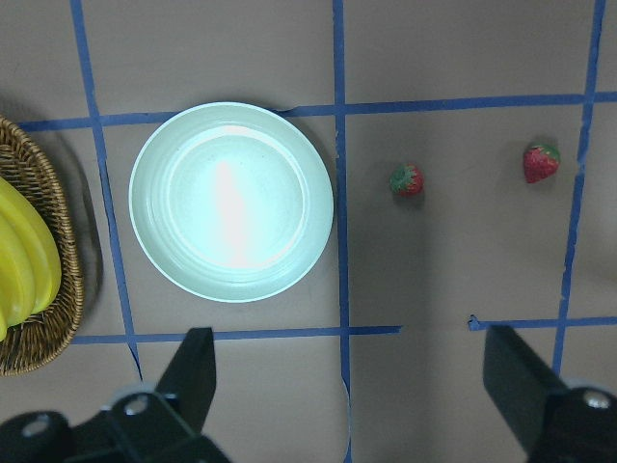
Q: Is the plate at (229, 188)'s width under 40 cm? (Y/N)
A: Y
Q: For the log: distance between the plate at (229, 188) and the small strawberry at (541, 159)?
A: 29.8 cm
